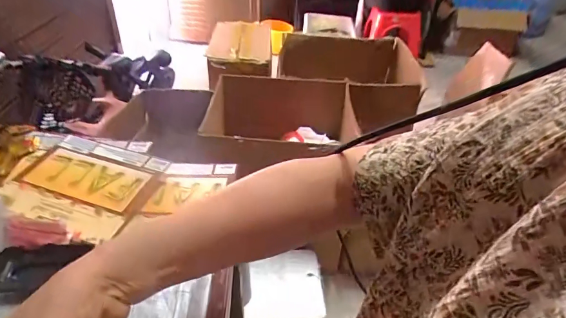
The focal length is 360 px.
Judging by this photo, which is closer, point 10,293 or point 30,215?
point 10,293

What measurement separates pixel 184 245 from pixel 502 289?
0.22 m

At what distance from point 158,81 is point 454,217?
5.852ft

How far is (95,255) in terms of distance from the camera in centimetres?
27.6

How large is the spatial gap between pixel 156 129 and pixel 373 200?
1.32m

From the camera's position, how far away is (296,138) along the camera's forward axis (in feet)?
4.20

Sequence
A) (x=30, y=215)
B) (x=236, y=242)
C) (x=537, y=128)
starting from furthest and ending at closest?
(x=30, y=215) → (x=236, y=242) → (x=537, y=128)

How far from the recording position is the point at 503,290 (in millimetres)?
203

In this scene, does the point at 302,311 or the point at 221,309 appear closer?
the point at 221,309

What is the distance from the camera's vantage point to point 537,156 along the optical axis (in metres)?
0.22

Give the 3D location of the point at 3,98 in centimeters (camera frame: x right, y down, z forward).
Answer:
(-78.2, -17.0, 101.1)

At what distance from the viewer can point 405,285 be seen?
0.30 metres

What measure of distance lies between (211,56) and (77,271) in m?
1.27

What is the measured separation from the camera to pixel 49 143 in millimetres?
575

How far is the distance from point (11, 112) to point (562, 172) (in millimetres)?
1259

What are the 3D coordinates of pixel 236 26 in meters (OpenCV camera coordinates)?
(-0.213, -0.612, 1.670)

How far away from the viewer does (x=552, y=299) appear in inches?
7.47

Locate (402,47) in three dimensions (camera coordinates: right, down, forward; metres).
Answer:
(0.530, -0.493, 1.604)

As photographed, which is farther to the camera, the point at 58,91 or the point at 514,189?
the point at 58,91

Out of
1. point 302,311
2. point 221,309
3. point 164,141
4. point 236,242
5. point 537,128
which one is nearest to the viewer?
point 537,128

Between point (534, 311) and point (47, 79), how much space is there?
48.16 inches

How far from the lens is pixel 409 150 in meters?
0.30

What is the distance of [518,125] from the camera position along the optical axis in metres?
0.23
